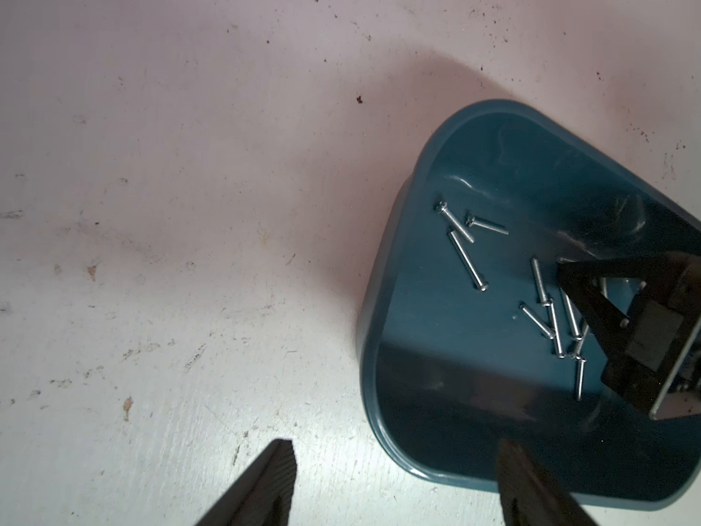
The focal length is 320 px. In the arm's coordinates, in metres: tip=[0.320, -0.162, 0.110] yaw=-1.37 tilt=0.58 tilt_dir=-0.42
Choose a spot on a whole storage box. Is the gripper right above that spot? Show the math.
Whole storage box: pixel (370, 344)
Going straight down, the gripper lands at: (363, 414)
Offset right in the image ~ 0.003 m
Offset up in the image ~ 0.026 m
Image right, in the arm's axes = (cos(yaw), sin(yaw)) = (cos(-1.37), sin(-1.37)) = (0.199, -0.980)
Image up, in the arm's axes = (-sin(yaw), cos(yaw)) = (0.980, 0.199)
Move = offset right * image right + offset up * image up = 0.003 * (0.199, -0.980) + 0.026 * (0.980, 0.199) = (0.026, 0.002) m
New position = tip + move = (0.320, -0.162) + (0.026, 0.002) = (0.346, -0.160) m
Length of the move = sqrt(0.026**2 + 0.002**2) = 0.026 m
Lined up (within 0.02 m)? 0.026 >= 0.02, so no
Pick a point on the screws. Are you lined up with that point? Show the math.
Screws: pixel (464, 257)
Going straight down, the gripper lands at: (363, 414)
Offset right in the image ~ 0.084 m
Offset up in the image ~ 0.062 m
Image right, in the arm's axes = (cos(yaw), sin(yaw)) = (cos(-1.37), sin(-1.37)) = (0.199, -0.980)
Image up, in the arm's axes = (-sin(yaw), cos(yaw)) = (0.980, 0.199)
Move = offset right * image right + offset up * image up = 0.084 * (0.199, -0.980) + 0.062 * (0.980, 0.199) = (0.077, -0.070) m
New position = tip + move = (0.320, -0.162) + (0.077, -0.070) = (0.397, -0.232) m
Length of the move = sqrt(0.077**2 + (-0.070)**2) = 0.104 m
Lined up (within 0.02 m)? 0.104 >= 0.02, so no
